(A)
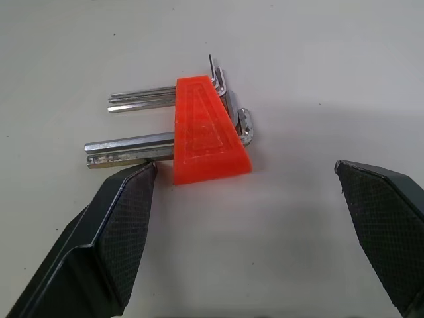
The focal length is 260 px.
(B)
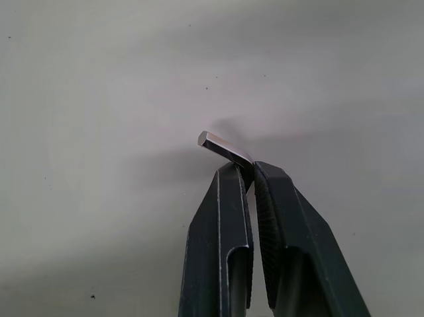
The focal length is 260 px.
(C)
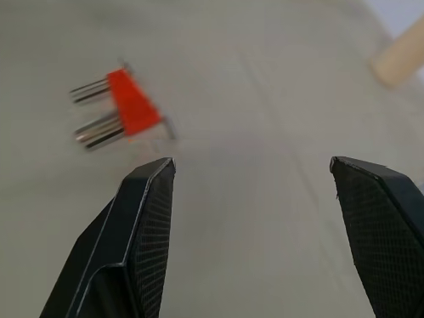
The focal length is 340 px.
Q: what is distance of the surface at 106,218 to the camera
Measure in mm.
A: Approx. 67 mm
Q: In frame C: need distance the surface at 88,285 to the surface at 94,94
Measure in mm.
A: Approx. 218 mm
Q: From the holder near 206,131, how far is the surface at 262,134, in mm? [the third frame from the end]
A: Approx. 29 mm
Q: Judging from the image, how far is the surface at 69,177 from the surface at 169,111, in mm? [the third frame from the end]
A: Approx. 49 mm
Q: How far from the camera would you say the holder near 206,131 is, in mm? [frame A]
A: Approx. 98 mm
